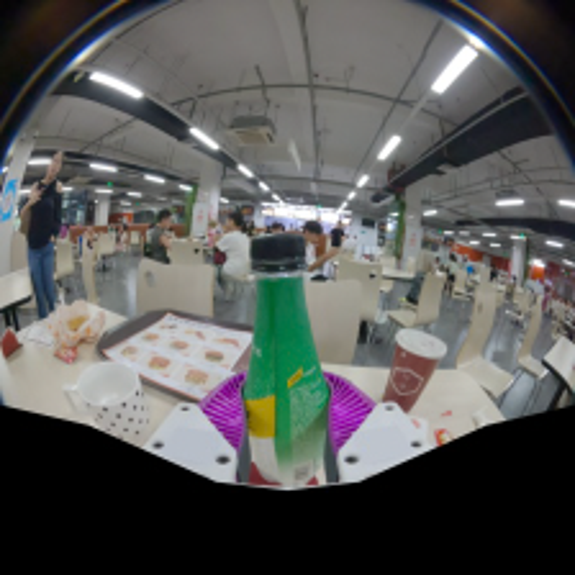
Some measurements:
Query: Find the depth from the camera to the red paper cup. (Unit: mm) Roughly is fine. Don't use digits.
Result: Two hundred sixty-seven millimetres
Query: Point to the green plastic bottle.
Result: (283, 360)
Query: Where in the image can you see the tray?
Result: (180, 352)
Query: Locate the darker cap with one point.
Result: (278, 252)
